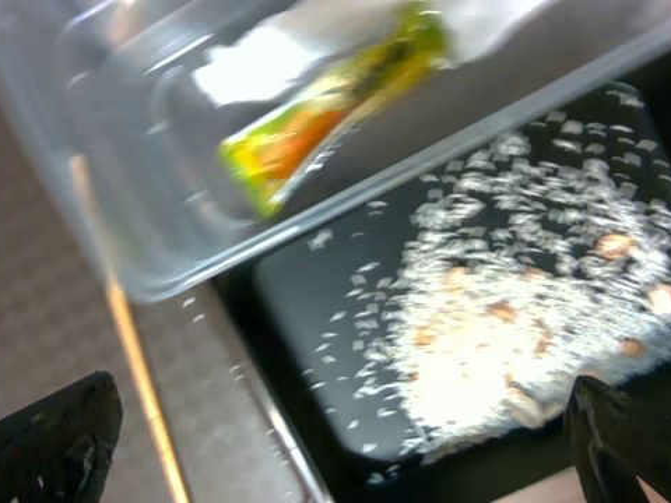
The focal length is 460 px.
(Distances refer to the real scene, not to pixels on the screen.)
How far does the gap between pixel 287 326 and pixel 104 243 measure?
134 mm

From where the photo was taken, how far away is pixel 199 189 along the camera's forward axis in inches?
10.64

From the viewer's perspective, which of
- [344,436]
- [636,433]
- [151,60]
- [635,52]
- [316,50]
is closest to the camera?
[636,433]

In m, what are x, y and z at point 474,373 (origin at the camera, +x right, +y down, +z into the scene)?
(0.086, 0.075, 0.279)

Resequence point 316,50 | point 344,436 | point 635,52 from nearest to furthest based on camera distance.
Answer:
1. point 635,52
2. point 316,50
3. point 344,436

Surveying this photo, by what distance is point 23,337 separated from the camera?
0.950 ft

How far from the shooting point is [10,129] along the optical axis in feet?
0.893

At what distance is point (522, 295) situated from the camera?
0.272m

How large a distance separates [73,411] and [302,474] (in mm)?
241

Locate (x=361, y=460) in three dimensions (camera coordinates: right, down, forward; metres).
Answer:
(0.017, 0.135, 0.292)

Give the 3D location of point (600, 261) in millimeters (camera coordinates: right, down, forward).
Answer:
(158, 6, 268)

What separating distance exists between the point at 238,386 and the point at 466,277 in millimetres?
157

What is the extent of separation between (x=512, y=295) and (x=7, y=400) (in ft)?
1.083

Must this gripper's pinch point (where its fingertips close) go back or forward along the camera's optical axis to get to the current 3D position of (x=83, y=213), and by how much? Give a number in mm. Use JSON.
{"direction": "forward", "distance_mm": 75}

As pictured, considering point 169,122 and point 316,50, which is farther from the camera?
point 169,122

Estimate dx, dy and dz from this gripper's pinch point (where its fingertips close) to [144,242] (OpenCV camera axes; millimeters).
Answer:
(-83, -38, 101)

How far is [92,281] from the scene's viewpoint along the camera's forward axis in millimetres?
283

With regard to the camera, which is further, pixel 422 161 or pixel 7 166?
pixel 7 166

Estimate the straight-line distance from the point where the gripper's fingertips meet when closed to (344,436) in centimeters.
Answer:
21.2

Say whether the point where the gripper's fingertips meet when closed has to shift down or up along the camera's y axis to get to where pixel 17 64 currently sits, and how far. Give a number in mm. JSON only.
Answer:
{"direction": "up", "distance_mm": 104}

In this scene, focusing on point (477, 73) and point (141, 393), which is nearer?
point (477, 73)

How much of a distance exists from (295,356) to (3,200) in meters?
0.205

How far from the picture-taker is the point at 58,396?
0.282 ft

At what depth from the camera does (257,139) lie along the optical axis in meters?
0.243

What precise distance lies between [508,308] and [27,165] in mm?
305

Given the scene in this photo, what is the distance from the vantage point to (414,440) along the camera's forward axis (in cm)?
28.9

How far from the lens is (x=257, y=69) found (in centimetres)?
23.9
